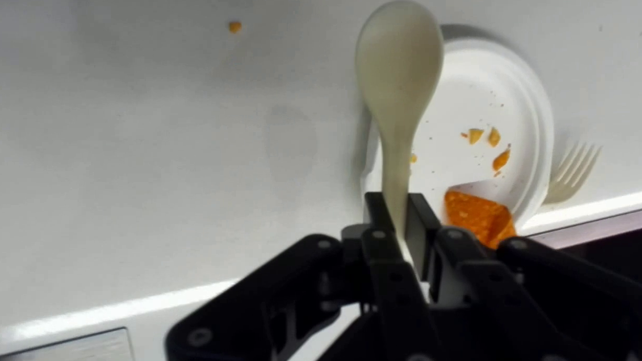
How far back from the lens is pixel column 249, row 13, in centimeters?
19.7 centimeters

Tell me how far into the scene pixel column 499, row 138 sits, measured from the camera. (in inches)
10.4 inches

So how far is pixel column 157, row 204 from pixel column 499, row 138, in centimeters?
22.2 centimeters

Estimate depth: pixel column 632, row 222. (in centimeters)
33.2 centimeters

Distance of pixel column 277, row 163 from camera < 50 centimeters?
yes

